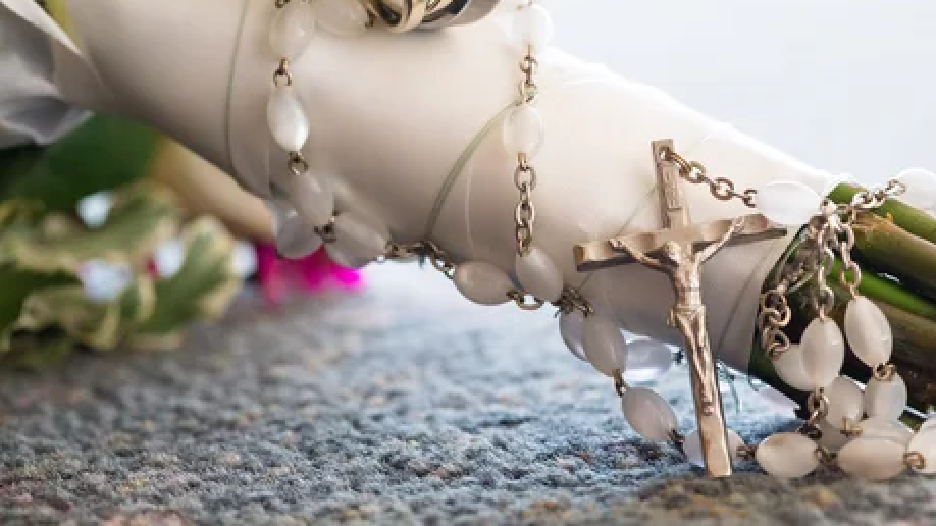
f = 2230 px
does the white rosary bead located at column 871, row 459 sit further than 60 centimeters away from the lens
a. Yes
b. No
=> b
How far does the camera sit from the rosary crucifix?
a. 25.8 centimeters
b. 36.1 centimeters
=> a
Distance, the rosary crucifix located at column 688, row 286 to the white rosary bead located at column 871, row 459 (centimeters)?
=> 2.9 centimeters
Is distance camera to the point at column 58, row 37 smaller than 65 centimeters?
a. Yes
b. No
=> a
